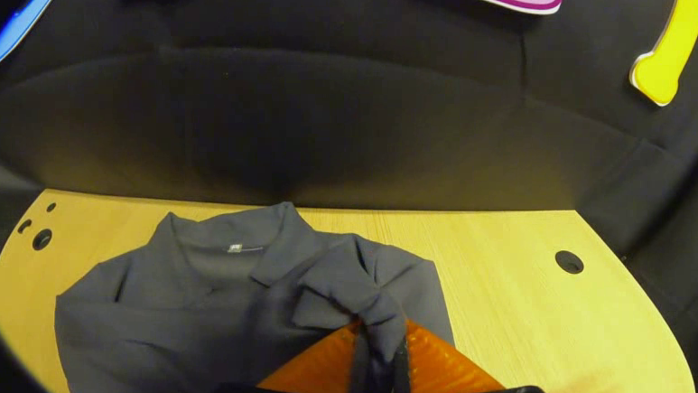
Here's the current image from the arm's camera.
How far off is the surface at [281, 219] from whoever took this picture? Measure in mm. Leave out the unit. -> 367
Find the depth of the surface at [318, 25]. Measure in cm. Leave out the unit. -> 17.7
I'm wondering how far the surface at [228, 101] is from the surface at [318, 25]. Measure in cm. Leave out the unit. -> 10.8
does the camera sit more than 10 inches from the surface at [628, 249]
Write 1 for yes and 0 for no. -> 1
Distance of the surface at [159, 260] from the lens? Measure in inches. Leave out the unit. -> 10.9
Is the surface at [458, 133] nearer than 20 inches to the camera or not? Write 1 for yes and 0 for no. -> 1
